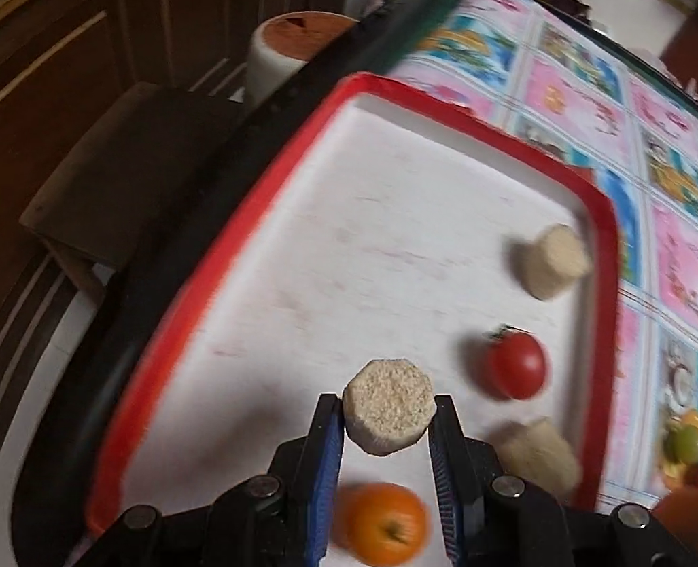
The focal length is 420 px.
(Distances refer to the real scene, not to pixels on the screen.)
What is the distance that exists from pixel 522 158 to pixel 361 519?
23.8 cm

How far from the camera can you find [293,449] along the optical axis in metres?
0.10

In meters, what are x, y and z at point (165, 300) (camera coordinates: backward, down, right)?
(-0.194, 0.008, -0.091)

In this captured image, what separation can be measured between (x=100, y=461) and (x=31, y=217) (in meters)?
0.57

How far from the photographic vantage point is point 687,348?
0.23 metres

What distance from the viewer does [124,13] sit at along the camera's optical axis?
0.67m

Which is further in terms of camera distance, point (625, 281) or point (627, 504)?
point (625, 281)

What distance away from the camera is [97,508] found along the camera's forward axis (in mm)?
121

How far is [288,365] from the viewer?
7.28 inches

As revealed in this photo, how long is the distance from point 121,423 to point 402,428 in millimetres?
108

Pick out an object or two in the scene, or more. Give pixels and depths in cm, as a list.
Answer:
- pale cut cylinder (389, 417): 10.4 cm
- red tomato (514, 366): 17.6 cm
- orange (387, 525): 13.0 cm
- patterned cloth (690, 274): 26.9 cm
- red-rimmed white tray (605, 220): 24.6 cm

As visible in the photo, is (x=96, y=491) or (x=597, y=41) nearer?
(x=96, y=491)

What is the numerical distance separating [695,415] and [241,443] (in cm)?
29.0

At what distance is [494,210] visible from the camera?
25.1cm

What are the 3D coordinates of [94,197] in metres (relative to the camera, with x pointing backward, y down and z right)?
(-0.530, -0.129, -0.380)

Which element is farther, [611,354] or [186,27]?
[186,27]

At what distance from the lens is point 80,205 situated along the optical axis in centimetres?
52.1

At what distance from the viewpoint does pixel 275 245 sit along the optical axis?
21.3 cm
